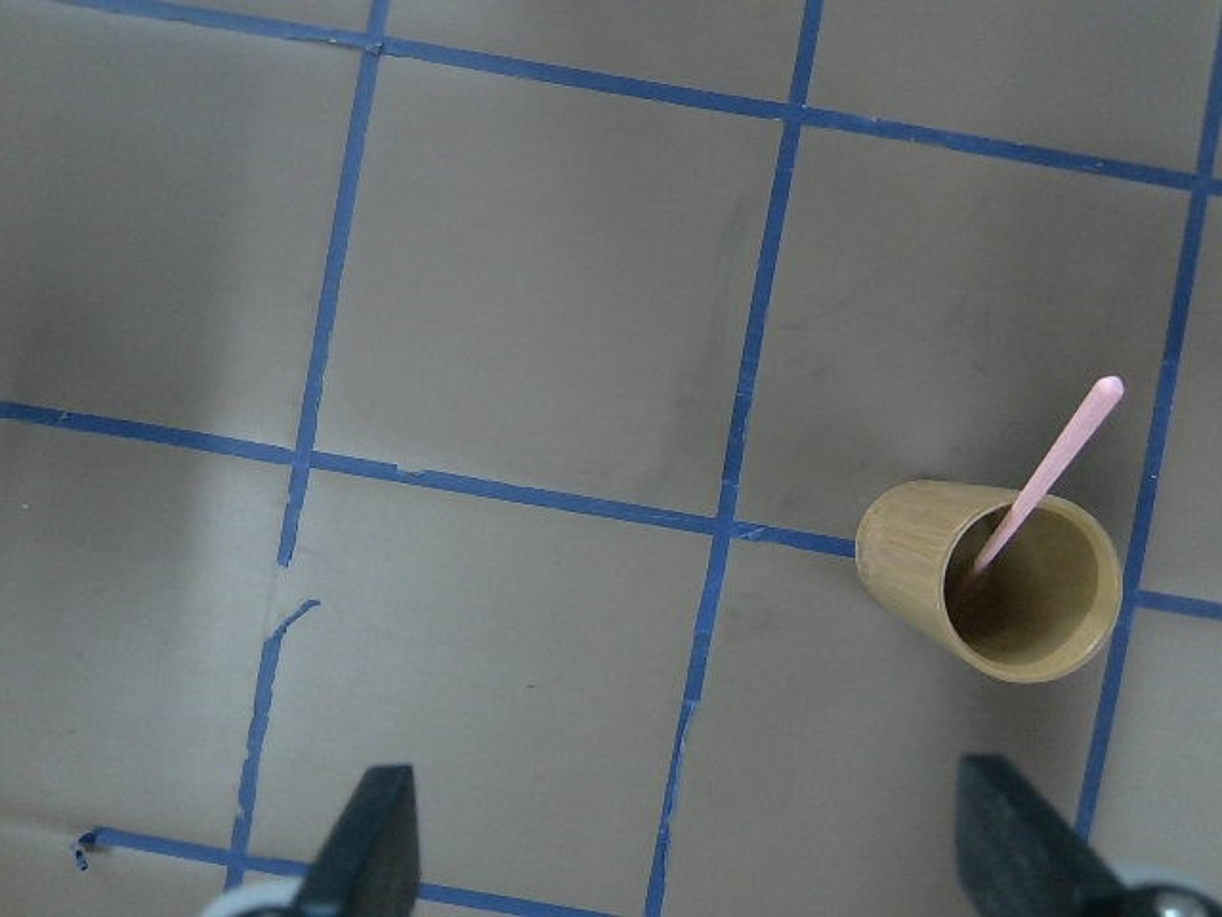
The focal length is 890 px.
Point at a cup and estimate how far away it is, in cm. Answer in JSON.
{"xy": [1041, 610], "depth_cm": 42.7}
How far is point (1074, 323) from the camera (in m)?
0.501
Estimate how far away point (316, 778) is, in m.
0.515
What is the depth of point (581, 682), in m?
0.511
